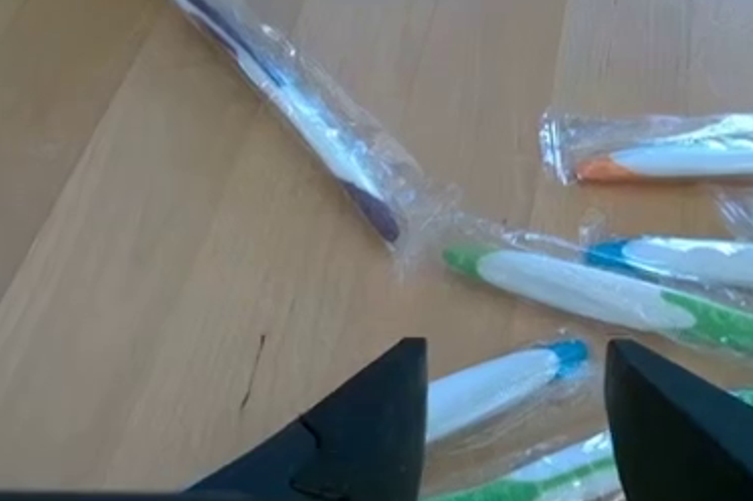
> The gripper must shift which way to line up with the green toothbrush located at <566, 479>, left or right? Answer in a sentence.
In the photo, the green toothbrush located at <566, 479> is found to the right of the gripper.
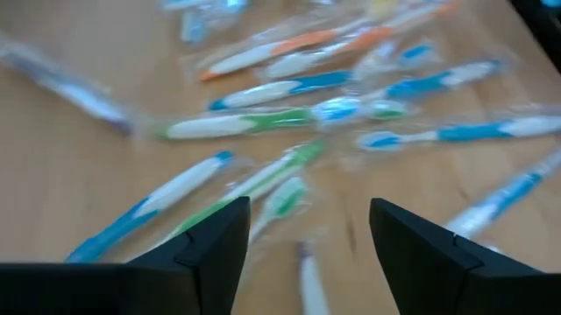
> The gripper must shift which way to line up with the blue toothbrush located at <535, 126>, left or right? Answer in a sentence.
In the photo, the blue toothbrush located at <535, 126> is found to the right of the gripper.
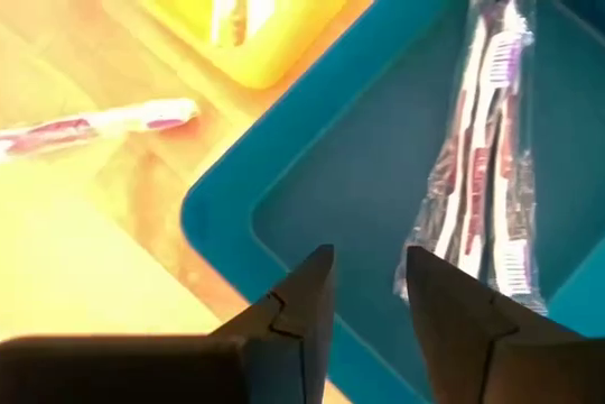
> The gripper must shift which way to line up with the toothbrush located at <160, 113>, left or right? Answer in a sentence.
In the photo, the toothbrush located at <160, 113> is found to the left of the gripper.
